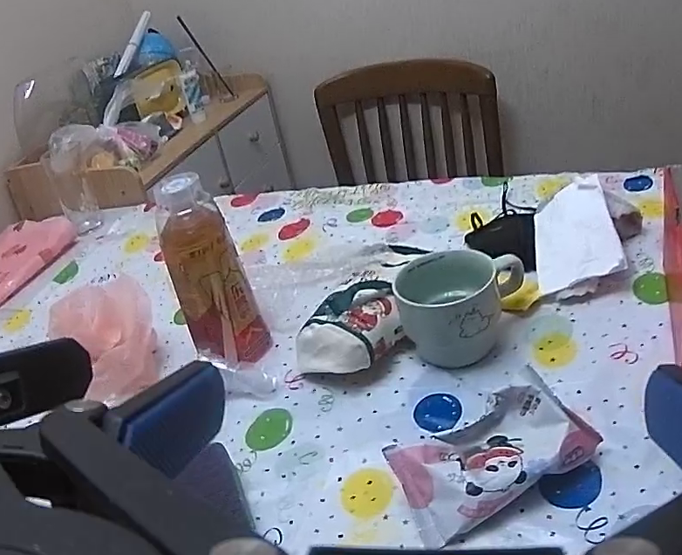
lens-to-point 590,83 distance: 4.5 feet
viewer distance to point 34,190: 3.8 feet
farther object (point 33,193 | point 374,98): Point 374,98
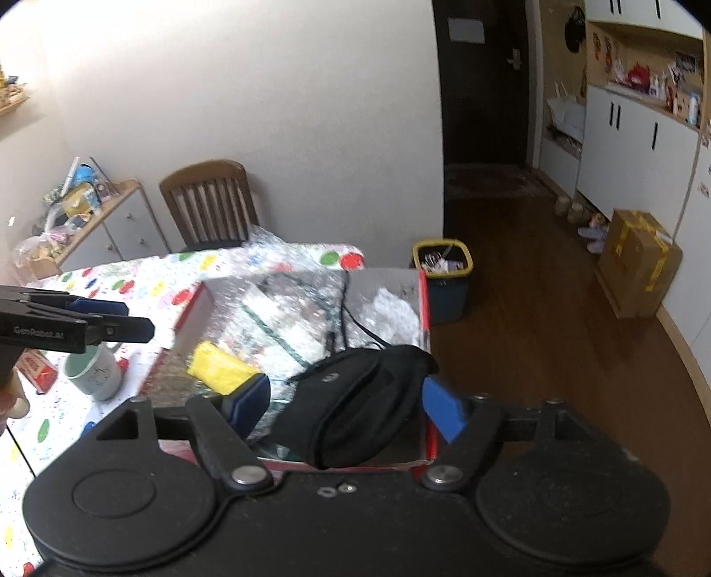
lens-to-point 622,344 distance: 3.7 feet
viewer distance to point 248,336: 1.1 feet
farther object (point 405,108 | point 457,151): Point 457,151
